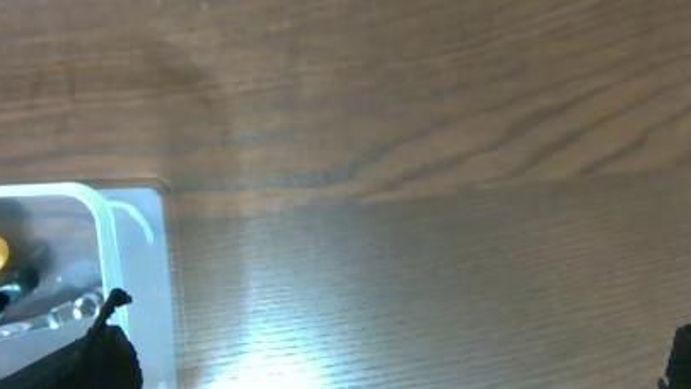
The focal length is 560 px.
**Question:** Tell me the distance between the camera and the spot at <408, 176>. [mm] Reply in plain English.
**Answer:** The z-distance from the camera to the spot at <408, 176> is 351 mm.

**Question:** How far away from the viewer does the spot at <4, 200> sit? [mm] Reply in plain English.
**Answer:** The camera sees the spot at <4, 200> at a depth of 368 mm.

**Question:** I'm checking: the spot at <606, 191> further than 600 mm from the camera?
**Answer:** no

**Question:** Tell me the distance from the viewpoint to the spot at <401, 335>. [mm] Reply in plain English.
**Answer:** The spot at <401, 335> appears at a camera distance of 362 mm.

